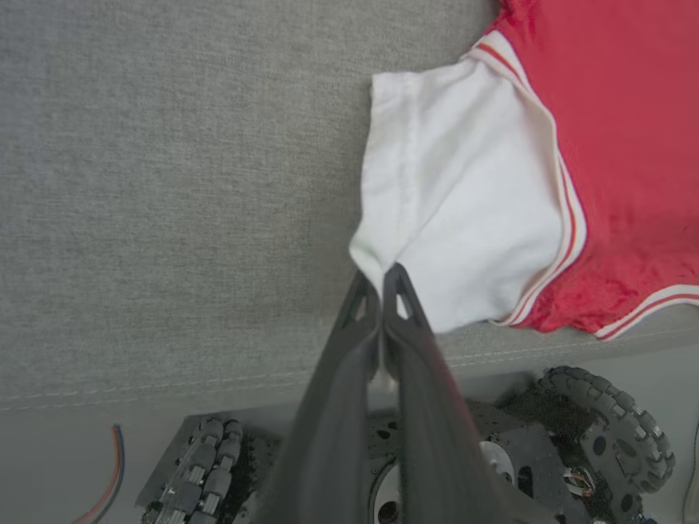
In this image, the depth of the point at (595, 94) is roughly 18.8 cm.
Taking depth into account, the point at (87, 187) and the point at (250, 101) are 6.8 cm apart.
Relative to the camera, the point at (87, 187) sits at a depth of 13.0 cm.
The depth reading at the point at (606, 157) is 19.5 cm.
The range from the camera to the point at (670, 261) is 21.6 cm.
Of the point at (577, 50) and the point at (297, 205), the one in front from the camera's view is the point at (297, 205).
